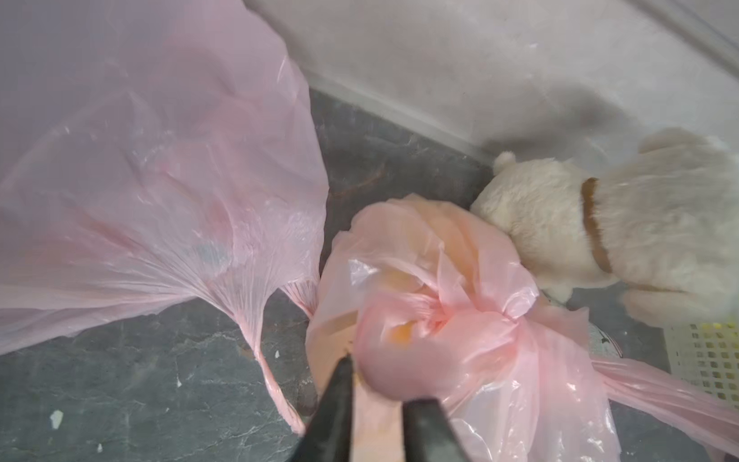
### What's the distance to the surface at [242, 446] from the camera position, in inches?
around 10.0 inches

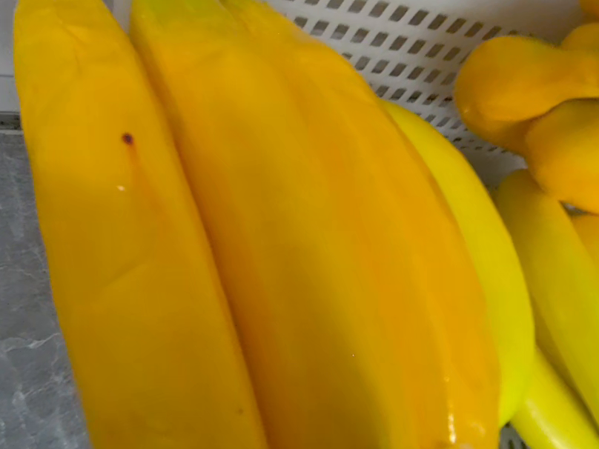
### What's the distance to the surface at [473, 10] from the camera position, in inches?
around 9.5 inches

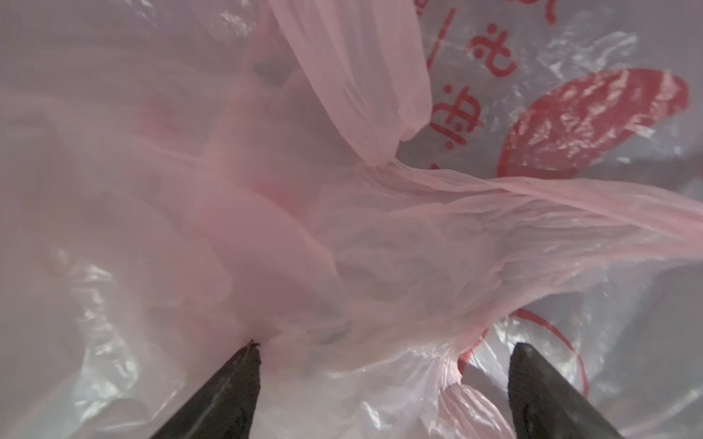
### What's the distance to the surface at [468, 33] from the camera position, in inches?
around 3.7 inches

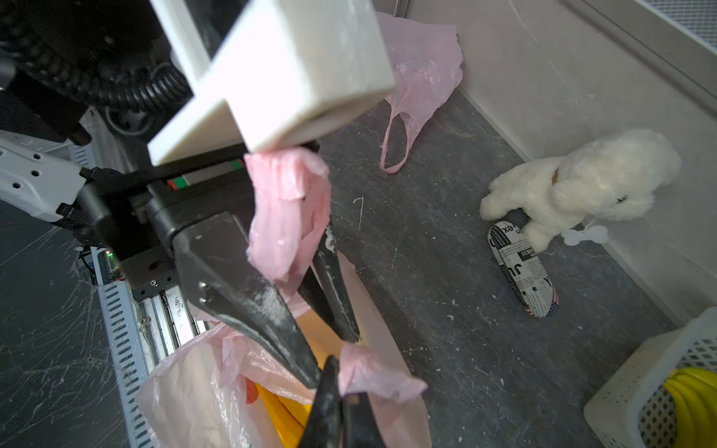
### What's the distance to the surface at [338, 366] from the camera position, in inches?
around 3.4 inches

